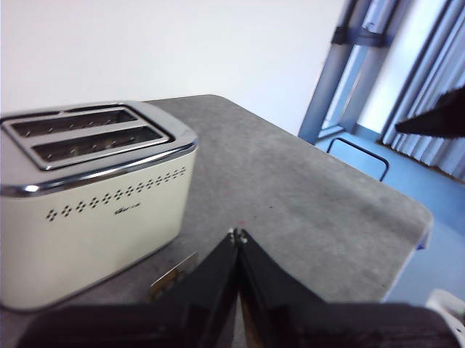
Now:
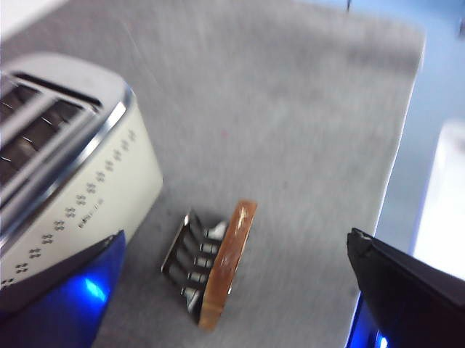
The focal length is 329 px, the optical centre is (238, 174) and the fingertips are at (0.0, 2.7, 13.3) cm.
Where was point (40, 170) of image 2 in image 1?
[110, 157]
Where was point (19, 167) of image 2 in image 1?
[97, 150]
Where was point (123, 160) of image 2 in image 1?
[167, 184]
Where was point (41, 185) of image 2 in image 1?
[107, 165]
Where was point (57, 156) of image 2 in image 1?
[125, 155]
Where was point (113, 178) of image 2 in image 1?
[154, 193]
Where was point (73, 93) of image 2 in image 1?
[158, 127]
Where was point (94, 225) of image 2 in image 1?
[123, 220]
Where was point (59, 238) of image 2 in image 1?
[98, 209]
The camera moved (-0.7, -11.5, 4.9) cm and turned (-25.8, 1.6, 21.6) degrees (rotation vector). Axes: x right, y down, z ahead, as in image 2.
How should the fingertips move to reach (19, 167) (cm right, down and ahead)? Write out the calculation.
In image 1: (97, 150)
Lens distortion: small
Corrected for the turn = (97, 150) rotated by (25.8, -1.6, -21.6) degrees = (42, 54)
Parallax in y = 54 − 167 = -113 px
Pixels from centre = 54 − 174 = -120 px
Depth = (focal length × move down − pixels from centre × move ahead) / parallax = (329 × (-11.5) − (-120) × 4.9) / (-113) = (-3783.5 − (-588)) / (-113) = -3195.5 / (-113) = 28.3 cm
Right of the camera ≈ -18.6 cm
Down from the camera ≈ -0.6 cm
Offset = (right, down, depth) − fingertips = (-18.6, -0.6, 28.3) − (0.0, 2.7, 13.3) = (-18.6, -3.3, 15.0) cm
Between the fingers? no
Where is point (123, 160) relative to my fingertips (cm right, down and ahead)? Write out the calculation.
In image 1: (167, 184)
Lens distortion: small
Corrected for the turn = (167, 184) rotated by (25.8, -1.6, -21.6) degrees = (132, 62)
Parallax in y = 62 − 160 = -98 px
Pixels from centre = 62 − 174 = -112 px
Depth = (focal length × move down − pixels from centre × move ahead) / parallax = (329 × (-11.5) − (-112) × 4.9) / (-98) = (-3783.5 − (-548.8)) / (-98) = -3234.7 / (-98) = 33.0 cm
Right of the camera = (x − centre x) × depth / focal length = (123 − 238) × 33.0 / 329 = -11.5 cm
Down from the camera = (y − centre y) × depth / focal length = (160 − 174) × 33.0 / 329 = -1.4 cm
Offset = (right, down, depth) − fingertips = (-11.5, -1.4, 33.0) − (0.0, 2.7, 13.3) = (-11.5, -4.1, 19.7) cm
Between the fingers? no
